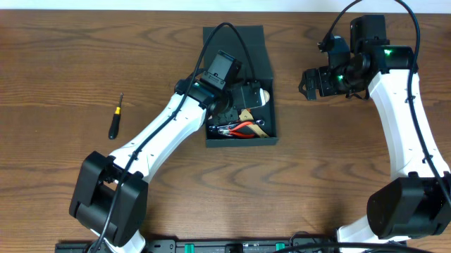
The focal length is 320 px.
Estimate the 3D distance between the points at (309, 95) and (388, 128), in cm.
23.5
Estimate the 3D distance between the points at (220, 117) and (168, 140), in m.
0.27
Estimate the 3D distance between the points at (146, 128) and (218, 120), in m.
0.28
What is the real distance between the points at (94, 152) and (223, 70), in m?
0.29
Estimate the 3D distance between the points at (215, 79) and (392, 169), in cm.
34.2
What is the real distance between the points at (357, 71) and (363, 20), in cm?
11.4
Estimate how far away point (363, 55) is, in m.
0.54
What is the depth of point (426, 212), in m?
0.47
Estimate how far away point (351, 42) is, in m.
0.63
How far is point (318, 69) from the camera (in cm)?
69.1
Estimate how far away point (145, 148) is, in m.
0.47
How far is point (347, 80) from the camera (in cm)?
65.5
